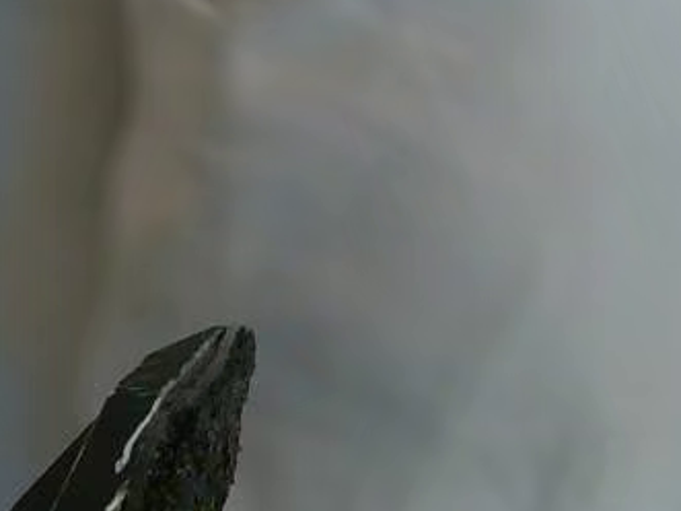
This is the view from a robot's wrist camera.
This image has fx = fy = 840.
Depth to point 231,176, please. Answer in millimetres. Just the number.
168
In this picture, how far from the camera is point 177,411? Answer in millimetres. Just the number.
91
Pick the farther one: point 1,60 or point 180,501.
point 1,60
